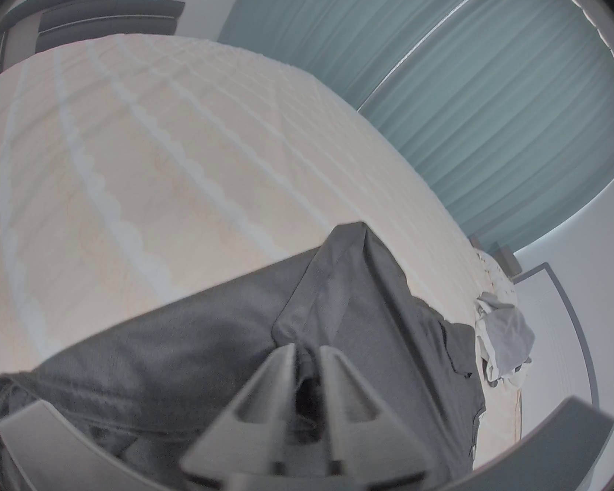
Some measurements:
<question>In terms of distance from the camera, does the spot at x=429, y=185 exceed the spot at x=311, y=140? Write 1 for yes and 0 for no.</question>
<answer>1</answer>
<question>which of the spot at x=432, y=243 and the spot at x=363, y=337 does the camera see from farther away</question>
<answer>It would be the spot at x=432, y=243.</answer>
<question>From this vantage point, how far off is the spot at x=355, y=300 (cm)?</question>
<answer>It's 16.8 centimeters away.</answer>
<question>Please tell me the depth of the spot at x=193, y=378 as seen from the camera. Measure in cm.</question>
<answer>7.3 centimeters from the camera.</answer>
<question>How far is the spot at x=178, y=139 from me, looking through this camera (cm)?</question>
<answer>14.8 centimeters, roughly.</answer>
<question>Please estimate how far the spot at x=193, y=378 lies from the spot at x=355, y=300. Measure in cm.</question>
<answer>Approximately 13.9 centimeters.</answer>
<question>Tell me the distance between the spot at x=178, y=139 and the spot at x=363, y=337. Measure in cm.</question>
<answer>It comes to 25.0 centimeters.</answer>
